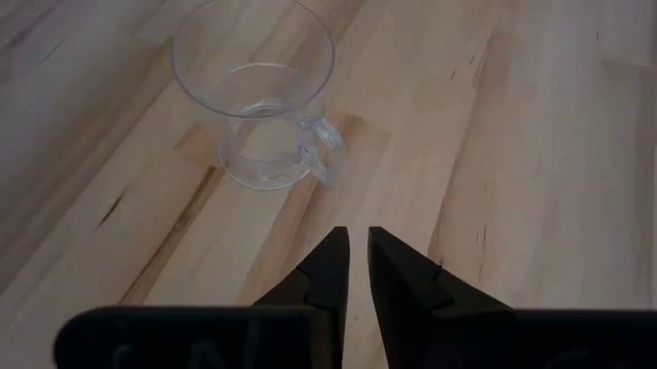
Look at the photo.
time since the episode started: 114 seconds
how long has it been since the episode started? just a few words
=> 114 seconds
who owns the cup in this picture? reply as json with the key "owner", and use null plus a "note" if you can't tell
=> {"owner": null, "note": "can't tell who owns the cup from a photo"}
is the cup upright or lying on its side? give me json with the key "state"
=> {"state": "upright"}
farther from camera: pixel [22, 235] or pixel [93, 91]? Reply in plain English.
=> Pixel [93, 91], it's more distant.
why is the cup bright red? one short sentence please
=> the cup isn't red, it's clear and see-through.
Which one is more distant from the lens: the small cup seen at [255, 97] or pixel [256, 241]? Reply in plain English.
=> I'd go with the small cup seen at [255, 97].
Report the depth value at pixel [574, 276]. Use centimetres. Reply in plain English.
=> The depth is 20.7 cm.
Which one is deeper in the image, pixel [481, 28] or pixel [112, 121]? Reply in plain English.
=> Pixel [481, 28] is deeper.
